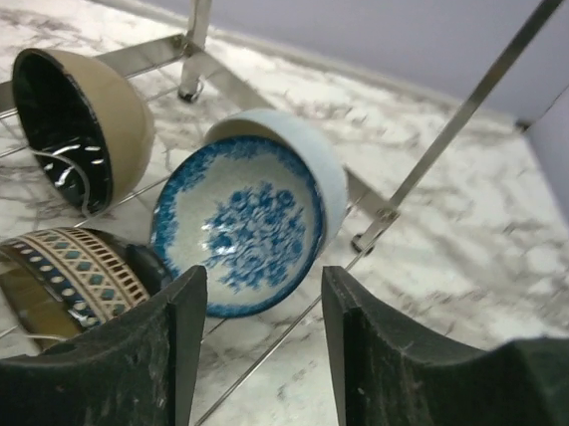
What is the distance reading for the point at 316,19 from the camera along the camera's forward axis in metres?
0.57

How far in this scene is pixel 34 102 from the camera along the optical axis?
0.28 meters

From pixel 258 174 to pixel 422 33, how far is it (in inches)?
17.49

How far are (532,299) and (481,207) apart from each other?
12.6 cm

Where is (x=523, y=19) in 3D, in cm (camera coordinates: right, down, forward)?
(34.0, -27.6, 56.0)

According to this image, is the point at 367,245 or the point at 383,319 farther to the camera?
the point at 367,245

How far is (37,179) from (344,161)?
12.51 inches

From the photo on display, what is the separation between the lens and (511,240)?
0.48 meters

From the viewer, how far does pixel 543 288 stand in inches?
17.49

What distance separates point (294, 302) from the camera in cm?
34.2

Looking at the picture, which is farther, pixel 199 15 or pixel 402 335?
pixel 199 15

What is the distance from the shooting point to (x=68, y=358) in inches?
2.57

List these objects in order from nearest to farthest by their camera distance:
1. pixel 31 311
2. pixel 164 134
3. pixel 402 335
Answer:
pixel 402 335
pixel 31 311
pixel 164 134

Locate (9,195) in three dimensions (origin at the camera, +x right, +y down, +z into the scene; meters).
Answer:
(-0.229, -0.015, 0.322)

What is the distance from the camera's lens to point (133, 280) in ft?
0.59

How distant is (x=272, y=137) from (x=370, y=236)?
0.16m

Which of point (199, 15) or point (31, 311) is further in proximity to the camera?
point (199, 15)

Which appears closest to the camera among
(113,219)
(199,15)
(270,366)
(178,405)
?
(178,405)

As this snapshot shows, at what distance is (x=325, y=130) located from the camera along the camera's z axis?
0.50 metres

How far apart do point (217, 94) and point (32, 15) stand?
236 mm

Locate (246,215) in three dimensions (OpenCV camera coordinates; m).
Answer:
(-0.028, 0.002, 0.291)

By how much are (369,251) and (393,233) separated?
47 mm

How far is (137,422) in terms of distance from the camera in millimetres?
73
